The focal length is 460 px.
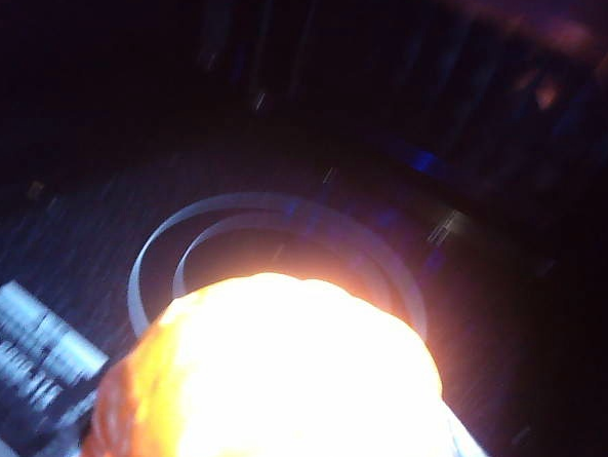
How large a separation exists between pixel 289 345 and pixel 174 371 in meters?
0.02

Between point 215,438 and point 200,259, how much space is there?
207mm

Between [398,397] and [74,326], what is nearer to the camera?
[398,397]

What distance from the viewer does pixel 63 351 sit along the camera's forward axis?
207 millimetres

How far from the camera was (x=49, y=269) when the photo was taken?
0.24m

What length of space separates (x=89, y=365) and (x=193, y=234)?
0.10 meters

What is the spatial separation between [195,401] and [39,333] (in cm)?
16.7

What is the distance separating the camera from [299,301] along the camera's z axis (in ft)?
0.31

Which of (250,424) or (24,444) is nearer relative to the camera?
(250,424)

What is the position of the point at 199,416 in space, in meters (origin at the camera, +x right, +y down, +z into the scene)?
(-0.017, 0.030, 0.075)

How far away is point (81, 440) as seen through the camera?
8.5 cm

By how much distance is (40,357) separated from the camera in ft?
0.66

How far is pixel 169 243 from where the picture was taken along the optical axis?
273 mm

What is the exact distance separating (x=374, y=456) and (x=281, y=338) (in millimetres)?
25

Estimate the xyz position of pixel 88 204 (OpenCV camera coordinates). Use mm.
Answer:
(-127, -14, 278)

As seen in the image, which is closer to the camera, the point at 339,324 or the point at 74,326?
the point at 339,324

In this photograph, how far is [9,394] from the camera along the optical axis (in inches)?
7.33

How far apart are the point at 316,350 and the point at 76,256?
0.20 metres

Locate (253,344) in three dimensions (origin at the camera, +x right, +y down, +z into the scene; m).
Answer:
(-0.009, 0.021, 0.085)

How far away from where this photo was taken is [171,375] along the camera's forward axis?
0.267 ft

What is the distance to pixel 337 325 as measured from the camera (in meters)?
0.09
